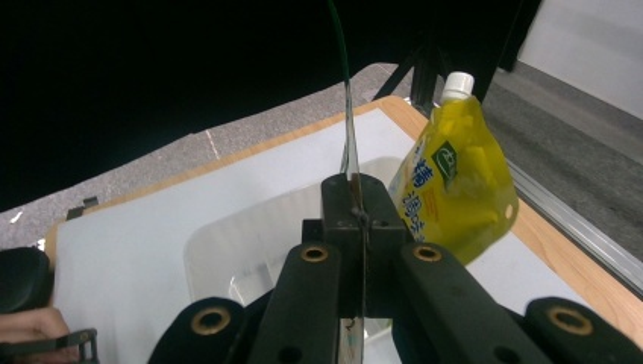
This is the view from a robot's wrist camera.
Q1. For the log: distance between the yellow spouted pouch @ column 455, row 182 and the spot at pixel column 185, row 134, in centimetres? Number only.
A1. 132.8

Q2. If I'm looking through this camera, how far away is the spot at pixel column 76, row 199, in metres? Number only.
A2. 1.334

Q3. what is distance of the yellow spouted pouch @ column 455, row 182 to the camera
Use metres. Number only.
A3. 0.221

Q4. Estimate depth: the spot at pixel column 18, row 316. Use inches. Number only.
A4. 11.1

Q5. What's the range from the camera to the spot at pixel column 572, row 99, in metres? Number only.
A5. 1.503

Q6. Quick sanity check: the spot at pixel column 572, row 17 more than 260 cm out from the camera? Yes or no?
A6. No.

